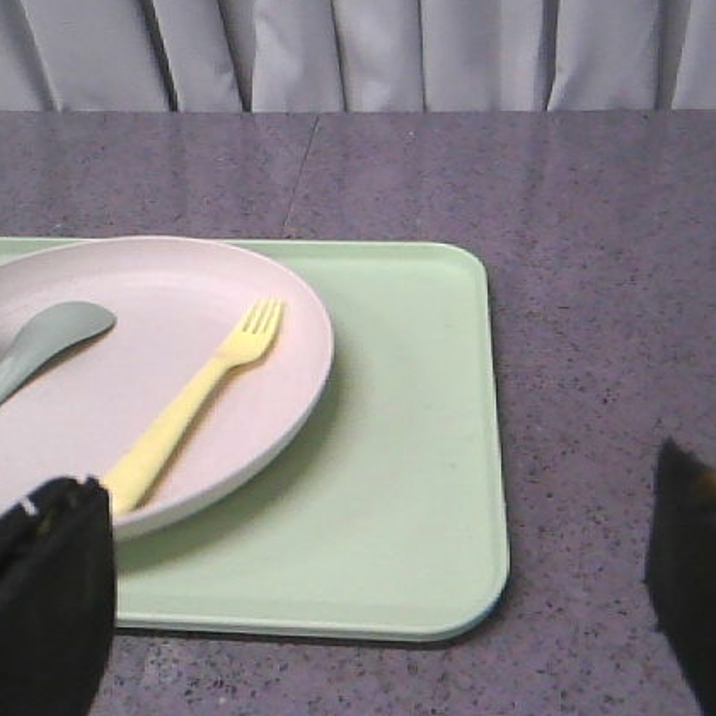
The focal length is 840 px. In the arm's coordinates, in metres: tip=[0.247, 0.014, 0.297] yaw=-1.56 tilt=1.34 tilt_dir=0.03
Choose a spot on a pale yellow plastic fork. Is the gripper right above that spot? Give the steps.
Pale yellow plastic fork: pixel (195, 403)
Going straight down, the gripper lands: below the image
Error right in the image ≈ -0.098 m
Error up in the image ≈ 0.232 m
Image right, in the arm's axes = (cos(yaw), sin(yaw)) = (cos(-1.56), sin(-1.56)) = (0.011, -1.000)
Image up, in the arm's axes = (-sin(yaw), cos(yaw)) = (1.000, 0.011)
Move = error right × image right + error up × image up = -0.098 × (0.011, -1.000) + 0.232 × (1.000, 0.011) = (0.231, 0.101) m
Target = tip + move = (0.247, 0.014) + (0.231, 0.101) = (0.478, 0.115) m
Distance to move = √(0.231² + 0.101²) = 0.252 m
Lined up (within 0.02 m)? 0.252 ≥ 0.02, so no
